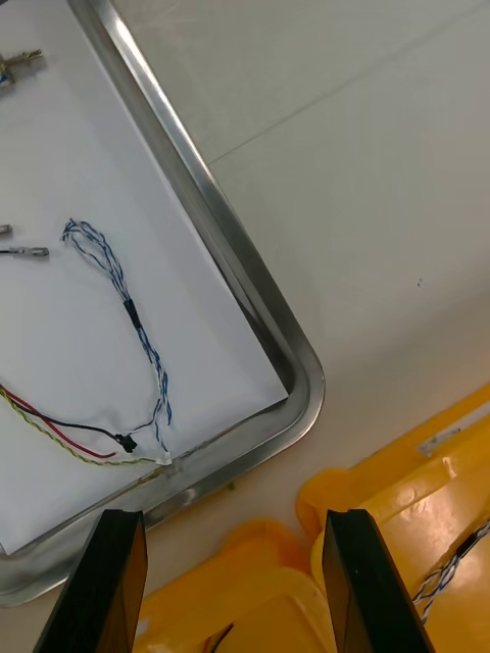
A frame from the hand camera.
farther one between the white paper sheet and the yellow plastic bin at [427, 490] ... The white paper sheet
